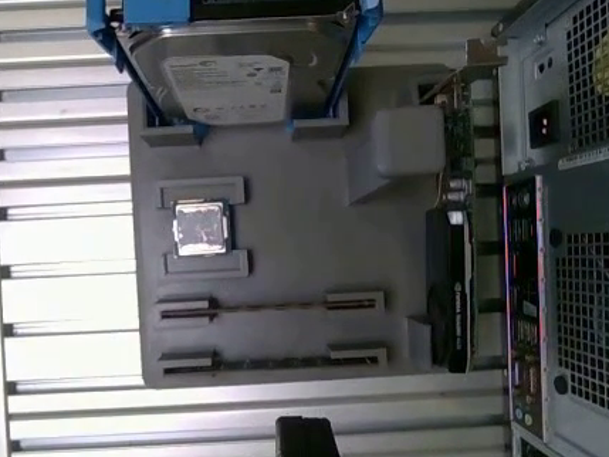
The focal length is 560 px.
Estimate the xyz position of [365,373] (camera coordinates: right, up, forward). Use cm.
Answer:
(4.1, -9.7, 37.3)

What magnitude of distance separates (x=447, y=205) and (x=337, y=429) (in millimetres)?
169

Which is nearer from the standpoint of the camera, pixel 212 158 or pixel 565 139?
pixel 565 139

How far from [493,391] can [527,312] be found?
2.70 inches

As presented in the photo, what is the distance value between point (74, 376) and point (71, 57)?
215 mm

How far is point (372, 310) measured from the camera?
1.155ft

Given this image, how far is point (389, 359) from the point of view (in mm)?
371

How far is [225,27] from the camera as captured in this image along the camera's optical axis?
0.228 metres

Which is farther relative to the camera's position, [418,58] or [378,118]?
[418,58]

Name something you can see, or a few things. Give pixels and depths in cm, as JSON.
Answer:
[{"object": "grey holder tray", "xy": [278, 199], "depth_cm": 37.0}, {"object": "ram", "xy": [270, 305], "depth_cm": 36.4}]

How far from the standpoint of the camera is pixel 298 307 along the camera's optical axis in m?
0.364

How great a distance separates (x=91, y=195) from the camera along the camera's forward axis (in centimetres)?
36.8

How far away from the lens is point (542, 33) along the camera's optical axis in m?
0.354

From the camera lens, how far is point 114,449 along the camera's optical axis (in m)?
0.362

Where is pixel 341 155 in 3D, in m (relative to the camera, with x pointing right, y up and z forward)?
(0.024, 0.048, 0.375)

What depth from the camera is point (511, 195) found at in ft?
1.211

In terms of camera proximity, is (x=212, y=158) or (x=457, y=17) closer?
(x=212, y=158)

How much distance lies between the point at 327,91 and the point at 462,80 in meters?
0.070
